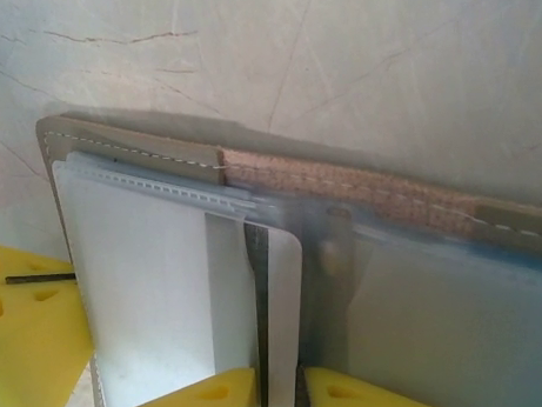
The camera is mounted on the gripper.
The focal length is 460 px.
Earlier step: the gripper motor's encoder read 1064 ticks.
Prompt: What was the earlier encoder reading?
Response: 1064 ticks

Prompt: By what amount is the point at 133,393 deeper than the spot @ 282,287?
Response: 3.6 centimeters.

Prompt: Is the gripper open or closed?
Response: The gripper is open, with a gap between its yellow fingers.

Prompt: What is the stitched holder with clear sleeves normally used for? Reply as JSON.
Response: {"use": "holding cards or documents"}

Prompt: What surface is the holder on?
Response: It is on a pale grey, marble-like surface with thin reddish-brown veins.

